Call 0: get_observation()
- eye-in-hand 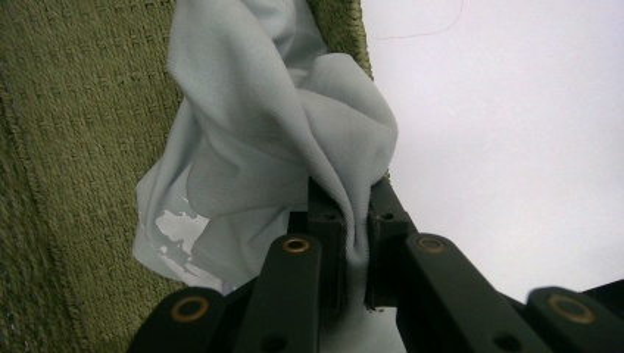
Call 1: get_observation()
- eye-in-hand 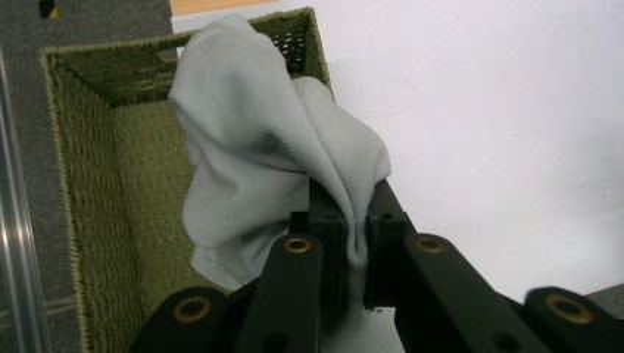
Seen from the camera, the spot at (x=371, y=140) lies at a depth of 101 mm.
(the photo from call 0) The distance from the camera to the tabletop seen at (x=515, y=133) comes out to 314 mm.
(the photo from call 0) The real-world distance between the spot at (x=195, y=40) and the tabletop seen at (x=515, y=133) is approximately 322 mm.
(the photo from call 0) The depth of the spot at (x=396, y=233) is 81 mm.
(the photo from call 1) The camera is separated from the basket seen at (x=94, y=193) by 322 mm.
